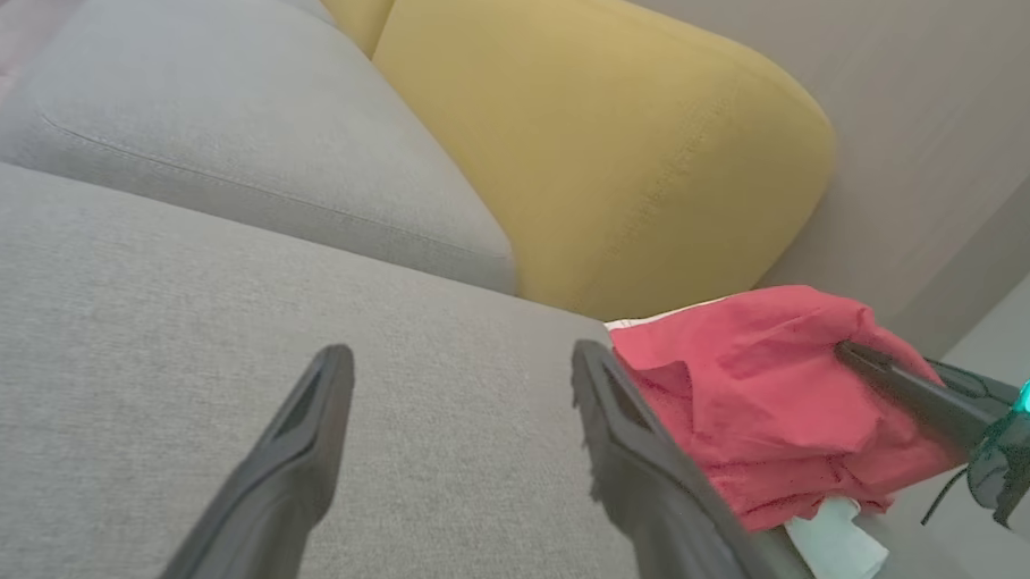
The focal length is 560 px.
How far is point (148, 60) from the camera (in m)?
0.576
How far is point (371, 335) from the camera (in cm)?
31.5
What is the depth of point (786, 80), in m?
0.649
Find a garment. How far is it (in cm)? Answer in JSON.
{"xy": [752, 403], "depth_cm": 30.2}
